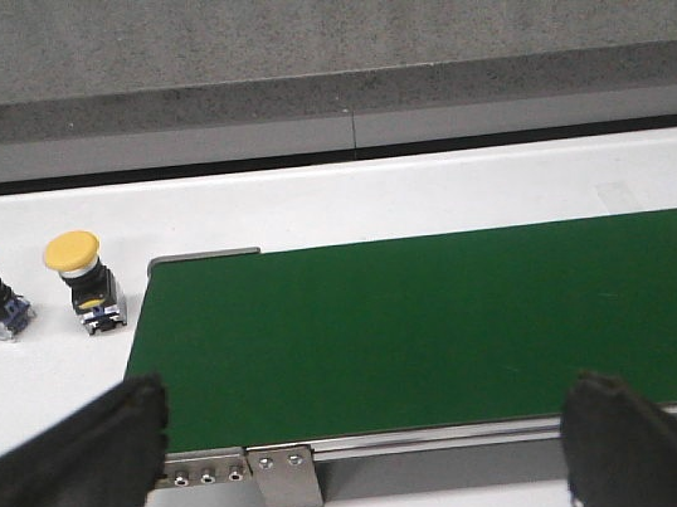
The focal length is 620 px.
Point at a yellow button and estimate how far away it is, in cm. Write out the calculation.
Position in the image: (71, 252)
Opposite edges: (45, 250), (97, 250)
Span in the image = 97 - 45 = 52 px
Actual span ~ 3.6 cm
Depth = focal length * actual span / span in the image = 620 * 3.6 / 52 = 42.9 cm
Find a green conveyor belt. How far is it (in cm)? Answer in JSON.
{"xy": [462, 327], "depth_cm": 37.1}
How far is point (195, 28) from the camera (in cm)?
62.8
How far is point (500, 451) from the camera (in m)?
0.388
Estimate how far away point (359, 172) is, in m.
0.604
